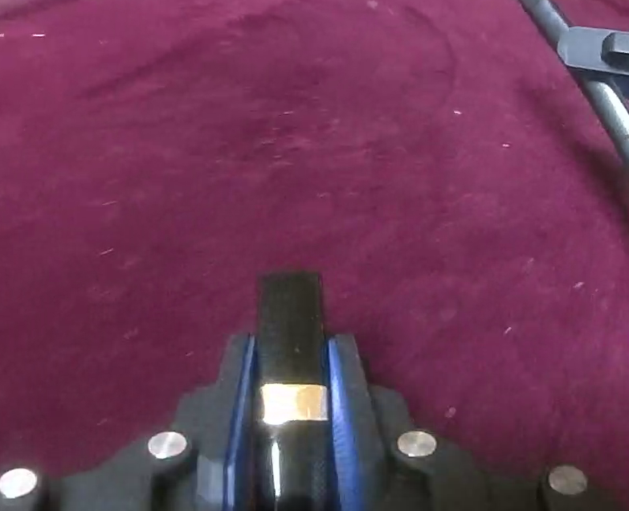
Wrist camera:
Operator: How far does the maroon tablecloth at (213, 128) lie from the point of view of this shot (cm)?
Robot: It's roughly 22.7 cm from the lens.
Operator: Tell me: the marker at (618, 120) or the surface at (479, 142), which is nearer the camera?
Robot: The marker at (618, 120) is the nearer one.
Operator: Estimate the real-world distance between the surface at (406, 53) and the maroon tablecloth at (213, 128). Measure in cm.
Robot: Roughly 13.5 cm in a straight line.
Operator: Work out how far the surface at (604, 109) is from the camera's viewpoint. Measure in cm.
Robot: The camera is 16.9 cm from the surface at (604, 109).
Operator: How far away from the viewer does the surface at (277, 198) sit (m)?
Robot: I'd say 0.200 m.
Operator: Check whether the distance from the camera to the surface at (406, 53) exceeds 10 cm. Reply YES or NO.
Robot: YES
